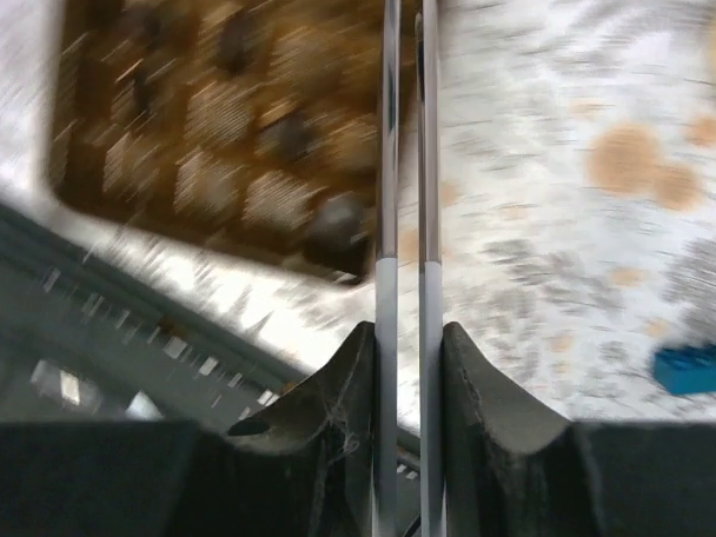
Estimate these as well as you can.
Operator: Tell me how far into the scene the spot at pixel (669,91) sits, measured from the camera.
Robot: 29.9 centimeters.
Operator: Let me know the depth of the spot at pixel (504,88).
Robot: 30.5 centimeters.
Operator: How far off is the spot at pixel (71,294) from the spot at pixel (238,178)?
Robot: 14.4 centimeters.
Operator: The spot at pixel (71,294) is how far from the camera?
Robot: 35.4 centimeters.
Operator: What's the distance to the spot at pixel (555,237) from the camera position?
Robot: 32.6 centimeters.
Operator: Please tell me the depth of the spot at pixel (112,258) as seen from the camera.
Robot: 34.7 centimeters.
